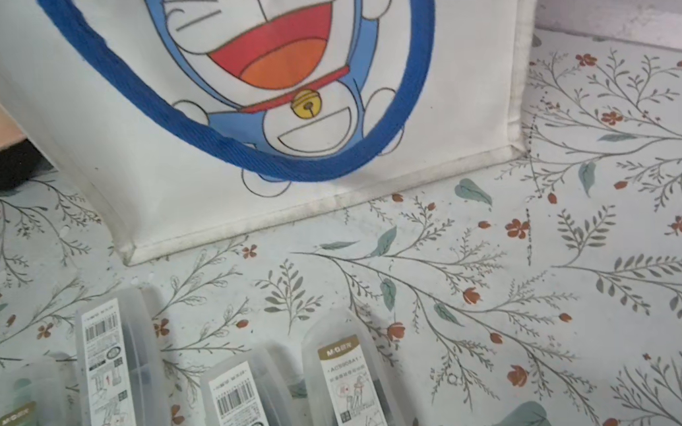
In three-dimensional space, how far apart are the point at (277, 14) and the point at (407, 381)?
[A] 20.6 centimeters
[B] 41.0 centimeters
[A] 20.6 centimeters
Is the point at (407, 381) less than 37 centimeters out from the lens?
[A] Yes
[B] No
[A] Yes
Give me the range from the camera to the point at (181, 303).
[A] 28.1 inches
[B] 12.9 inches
[B] 12.9 inches
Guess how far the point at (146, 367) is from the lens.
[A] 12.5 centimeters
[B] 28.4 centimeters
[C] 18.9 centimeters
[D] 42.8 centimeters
[B] 28.4 centimeters
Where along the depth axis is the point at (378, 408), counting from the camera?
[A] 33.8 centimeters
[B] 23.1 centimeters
[B] 23.1 centimeters
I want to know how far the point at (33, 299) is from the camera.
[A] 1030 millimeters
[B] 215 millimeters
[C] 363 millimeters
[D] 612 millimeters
[C] 363 millimeters
